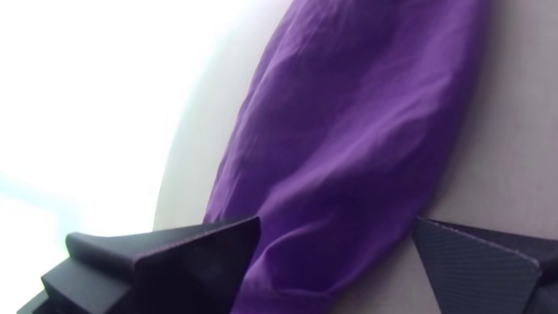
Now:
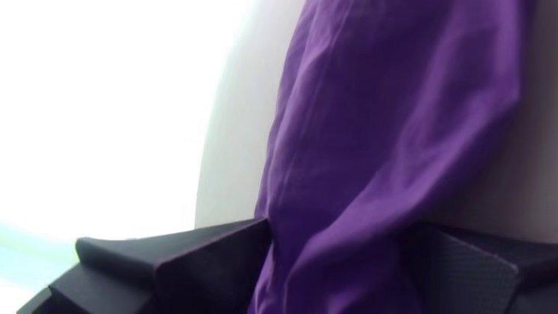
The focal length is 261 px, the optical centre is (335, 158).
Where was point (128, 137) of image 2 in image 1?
[146, 107]
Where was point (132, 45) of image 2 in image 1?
[163, 24]
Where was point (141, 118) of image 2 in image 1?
[161, 91]
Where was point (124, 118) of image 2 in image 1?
[145, 89]
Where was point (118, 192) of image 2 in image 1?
[128, 154]
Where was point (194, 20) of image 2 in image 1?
[226, 15]
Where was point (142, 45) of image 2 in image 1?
[173, 26]
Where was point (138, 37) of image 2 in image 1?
[170, 18]
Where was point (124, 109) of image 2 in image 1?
[147, 81]
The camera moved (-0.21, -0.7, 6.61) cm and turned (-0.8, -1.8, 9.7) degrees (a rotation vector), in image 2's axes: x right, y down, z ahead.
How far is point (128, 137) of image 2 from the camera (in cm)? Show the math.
Match in image 1: (146, 107)
Lens distortion: too large to triangulate
Depth ≈ 38.1 cm
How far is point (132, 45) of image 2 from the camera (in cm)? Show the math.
Match in image 1: (163, 24)
Lens distortion: too large to triangulate
Depth ≈ 36.3 cm
